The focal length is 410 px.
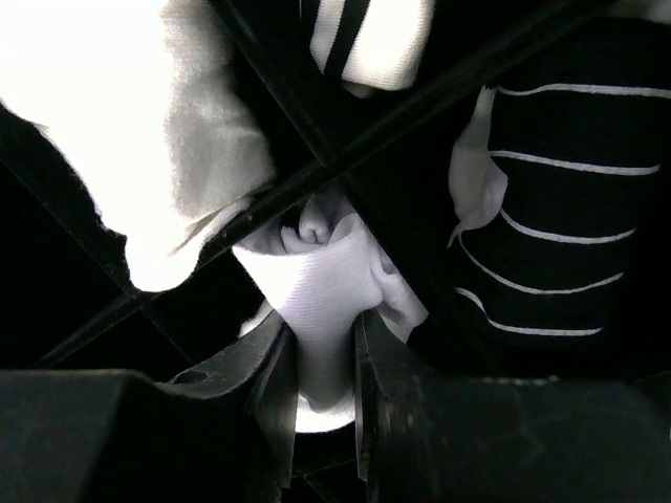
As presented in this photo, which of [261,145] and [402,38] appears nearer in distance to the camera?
[402,38]

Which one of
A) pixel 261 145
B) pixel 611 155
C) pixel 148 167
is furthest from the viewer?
pixel 261 145

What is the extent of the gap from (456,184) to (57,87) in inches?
4.51

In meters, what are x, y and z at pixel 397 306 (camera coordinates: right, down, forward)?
(0.015, 0.016, 0.119)

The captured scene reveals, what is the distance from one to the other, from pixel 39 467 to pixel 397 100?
107mm

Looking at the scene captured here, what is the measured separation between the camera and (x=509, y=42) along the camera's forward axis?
7.8cm

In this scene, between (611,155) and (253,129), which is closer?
(611,155)

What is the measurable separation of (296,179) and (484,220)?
2.14 inches

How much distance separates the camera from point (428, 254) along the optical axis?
113mm

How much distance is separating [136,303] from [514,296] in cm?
11.1

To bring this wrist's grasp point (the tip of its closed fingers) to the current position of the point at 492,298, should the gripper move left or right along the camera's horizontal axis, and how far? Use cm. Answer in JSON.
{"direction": "right", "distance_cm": 4.6}

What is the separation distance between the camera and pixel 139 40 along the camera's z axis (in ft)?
0.314

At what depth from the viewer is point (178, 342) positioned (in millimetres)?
130

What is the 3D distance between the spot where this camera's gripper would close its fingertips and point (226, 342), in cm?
3.8

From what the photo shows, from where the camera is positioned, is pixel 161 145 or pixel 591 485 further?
pixel 161 145

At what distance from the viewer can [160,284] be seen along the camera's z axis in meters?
0.118

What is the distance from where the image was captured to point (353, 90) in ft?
0.374

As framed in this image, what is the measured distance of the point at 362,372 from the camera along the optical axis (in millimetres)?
78

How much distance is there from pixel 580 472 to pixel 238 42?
0.299ft

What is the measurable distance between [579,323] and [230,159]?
0.358ft

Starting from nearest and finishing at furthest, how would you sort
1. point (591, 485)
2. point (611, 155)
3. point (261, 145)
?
1. point (591, 485)
2. point (611, 155)
3. point (261, 145)

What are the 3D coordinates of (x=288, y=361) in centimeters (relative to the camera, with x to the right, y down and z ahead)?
(-1.1, 2.3, 8.5)

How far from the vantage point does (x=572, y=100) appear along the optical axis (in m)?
0.086

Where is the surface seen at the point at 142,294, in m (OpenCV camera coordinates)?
(-0.062, 0.014, 0.125)

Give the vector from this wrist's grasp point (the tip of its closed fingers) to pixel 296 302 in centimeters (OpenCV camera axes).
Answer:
(-0.7, -0.5, -4.1)

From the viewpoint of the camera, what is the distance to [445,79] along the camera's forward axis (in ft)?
0.288
